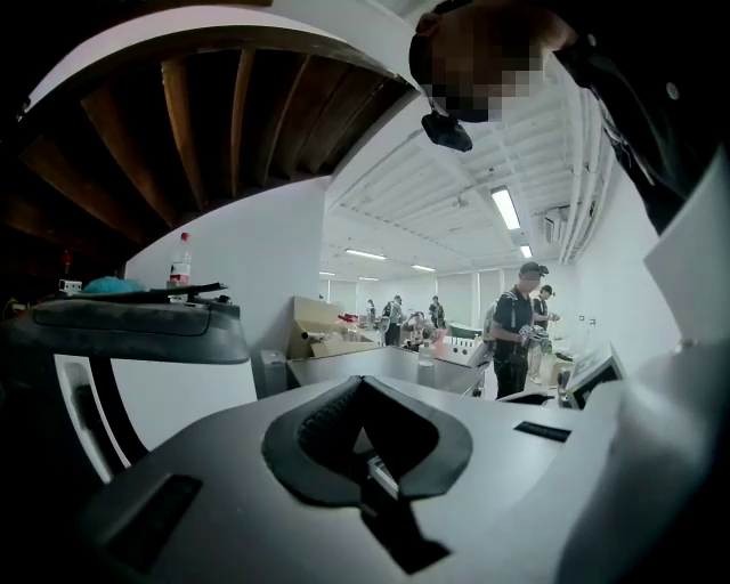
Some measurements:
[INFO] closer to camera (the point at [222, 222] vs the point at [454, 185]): point at [222, 222]
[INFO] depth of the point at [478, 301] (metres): 4.97
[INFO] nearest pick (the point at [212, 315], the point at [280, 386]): point at [212, 315]
